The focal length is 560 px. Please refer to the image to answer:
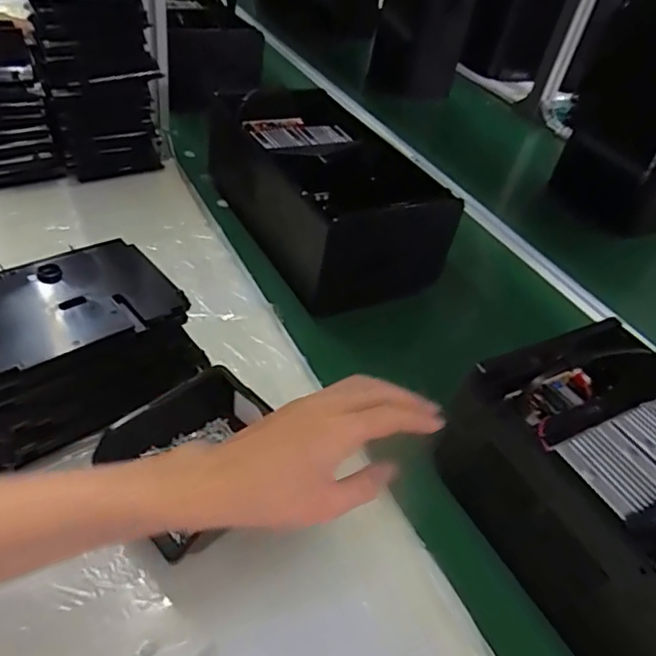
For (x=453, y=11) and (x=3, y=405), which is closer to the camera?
(x=3, y=405)

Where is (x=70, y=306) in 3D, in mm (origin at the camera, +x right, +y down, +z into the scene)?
(-226, -19, 487)

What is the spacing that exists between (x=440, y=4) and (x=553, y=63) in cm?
27.4

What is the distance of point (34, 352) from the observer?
0.441 meters

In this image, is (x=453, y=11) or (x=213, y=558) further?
(x=453, y=11)

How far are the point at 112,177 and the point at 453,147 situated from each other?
0.865 metres

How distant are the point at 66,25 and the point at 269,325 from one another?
453 mm

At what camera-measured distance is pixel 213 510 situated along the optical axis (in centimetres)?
32.0

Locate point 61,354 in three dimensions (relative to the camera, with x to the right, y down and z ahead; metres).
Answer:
(-0.215, 0.021, 0.449)

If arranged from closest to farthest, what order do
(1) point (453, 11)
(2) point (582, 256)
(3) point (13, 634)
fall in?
1. (3) point (13, 634)
2. (2) point (582, 256)
3. (1) point (453, 11)

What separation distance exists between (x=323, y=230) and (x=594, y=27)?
106.5 centimetres

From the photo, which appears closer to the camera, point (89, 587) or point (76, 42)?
point (89, 587)

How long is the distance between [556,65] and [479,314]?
1.904 feet

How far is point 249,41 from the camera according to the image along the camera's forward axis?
1.032 meters

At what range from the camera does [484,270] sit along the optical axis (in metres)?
1.079

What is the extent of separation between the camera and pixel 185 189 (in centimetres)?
85.0

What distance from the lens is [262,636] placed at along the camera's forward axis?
40.5 centimetres

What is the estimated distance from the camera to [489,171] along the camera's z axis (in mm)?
1389

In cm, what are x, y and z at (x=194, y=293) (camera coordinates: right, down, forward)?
(-15.7, -4.0, 65.7)

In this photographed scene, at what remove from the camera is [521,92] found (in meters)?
1.366

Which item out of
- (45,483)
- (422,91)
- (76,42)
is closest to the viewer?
(45,483)

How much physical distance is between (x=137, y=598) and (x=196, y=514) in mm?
150

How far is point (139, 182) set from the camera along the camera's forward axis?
0.838 m
